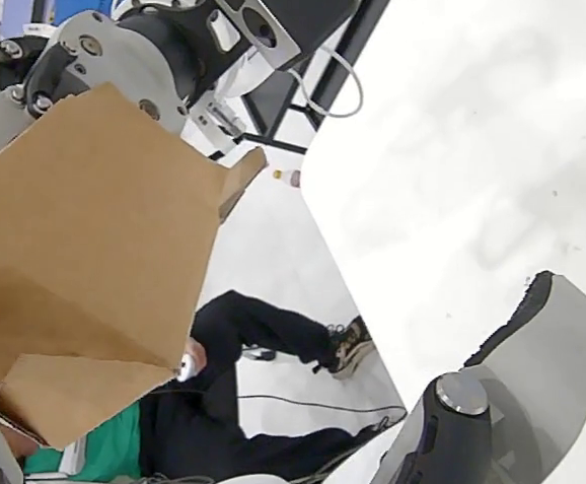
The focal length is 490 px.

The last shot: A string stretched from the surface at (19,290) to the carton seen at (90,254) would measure 2.3 cm.
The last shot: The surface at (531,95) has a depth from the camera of 40.9 cm.
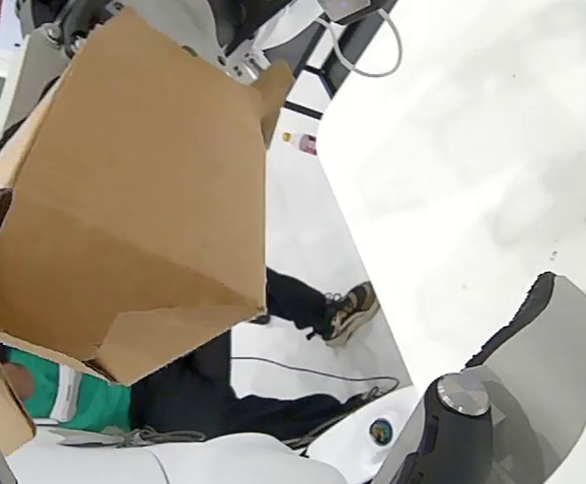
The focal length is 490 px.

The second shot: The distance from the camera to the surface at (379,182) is 55.4 cm.
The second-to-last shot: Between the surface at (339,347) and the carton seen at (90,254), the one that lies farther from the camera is the surface at (339,347).
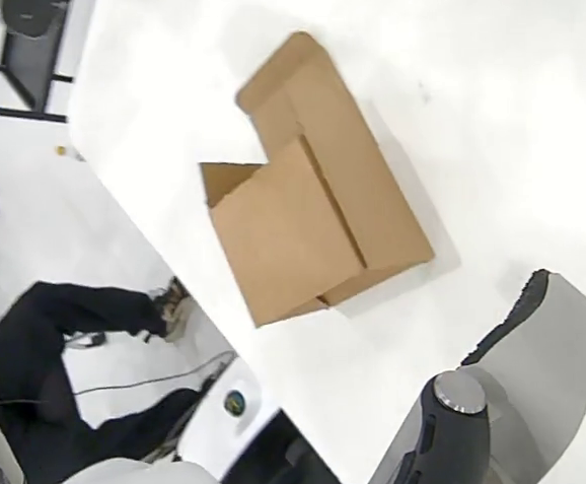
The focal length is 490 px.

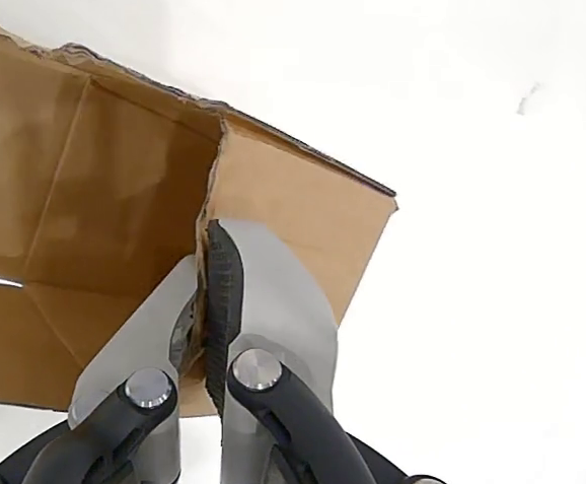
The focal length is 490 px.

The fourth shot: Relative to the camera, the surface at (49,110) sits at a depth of 17.1 cm.
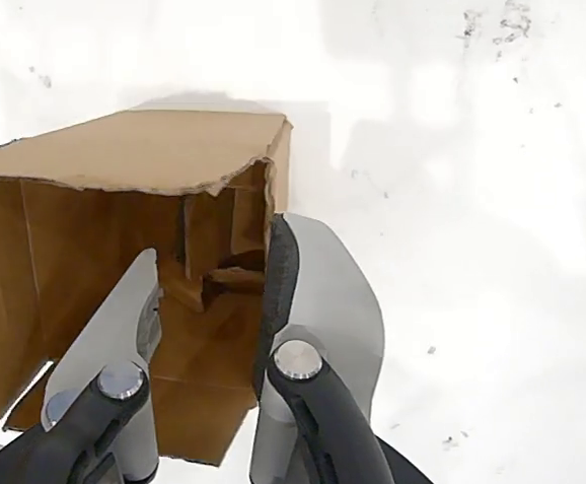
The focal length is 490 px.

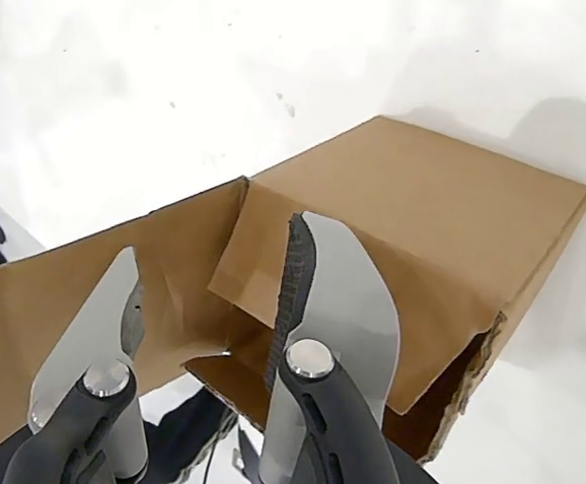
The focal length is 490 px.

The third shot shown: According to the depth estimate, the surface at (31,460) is 99.5 cm from the camera.
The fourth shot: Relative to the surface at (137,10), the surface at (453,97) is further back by 8.7 cm.
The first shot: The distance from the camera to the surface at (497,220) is 42.1 cm.
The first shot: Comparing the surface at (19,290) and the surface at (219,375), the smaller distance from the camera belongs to the surface at (19,290).
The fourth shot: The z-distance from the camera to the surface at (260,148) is 11.7 cm.
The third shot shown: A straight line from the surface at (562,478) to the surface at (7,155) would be 273.1 cm long.
